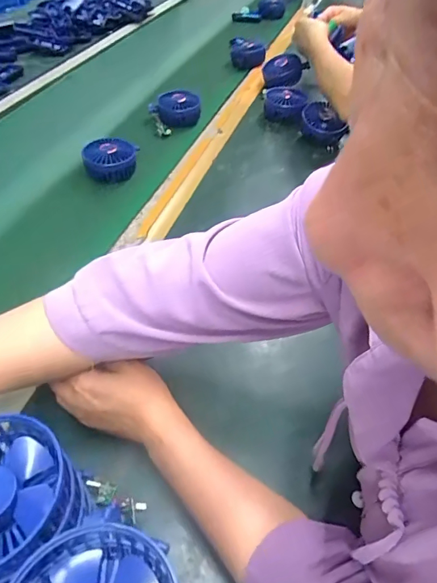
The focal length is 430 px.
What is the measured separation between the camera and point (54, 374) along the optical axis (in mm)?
385

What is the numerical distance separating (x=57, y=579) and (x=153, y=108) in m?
0.81

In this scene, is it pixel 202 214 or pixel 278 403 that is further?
pixel 202 214

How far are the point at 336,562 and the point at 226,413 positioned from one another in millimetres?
178

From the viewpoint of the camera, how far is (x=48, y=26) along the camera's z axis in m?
1.10

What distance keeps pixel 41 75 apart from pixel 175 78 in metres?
0.30

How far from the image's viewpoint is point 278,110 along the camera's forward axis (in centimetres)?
85.6

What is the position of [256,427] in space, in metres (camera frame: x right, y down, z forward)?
(0.040, 0.141, 0.452)

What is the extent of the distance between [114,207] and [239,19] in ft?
2.89

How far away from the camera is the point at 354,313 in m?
0.31

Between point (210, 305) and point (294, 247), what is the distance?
7.9cm

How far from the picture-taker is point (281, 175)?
75.8cm

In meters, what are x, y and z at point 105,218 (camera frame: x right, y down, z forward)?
(-0.208, -0.134, 0.795)

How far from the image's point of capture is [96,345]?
35.9 centimetres

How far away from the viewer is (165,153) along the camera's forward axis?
0.82 m

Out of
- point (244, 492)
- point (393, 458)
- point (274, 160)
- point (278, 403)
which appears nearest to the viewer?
point (393, 458)

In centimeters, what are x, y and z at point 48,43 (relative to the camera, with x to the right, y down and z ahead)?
(-41.9, -61.0, 106.6)

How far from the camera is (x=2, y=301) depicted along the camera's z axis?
0.73 metres

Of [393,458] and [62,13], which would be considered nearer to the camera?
[393,458]

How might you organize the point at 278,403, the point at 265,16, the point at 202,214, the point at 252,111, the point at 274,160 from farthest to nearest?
1. the point at 265,16
2. the point at 252,111
3. the point at 274,160
4. the point at 202,214
5. the point at 278,403

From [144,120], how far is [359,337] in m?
0.75

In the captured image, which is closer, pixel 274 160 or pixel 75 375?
pixel 75 375

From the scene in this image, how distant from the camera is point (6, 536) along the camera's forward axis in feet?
0.84
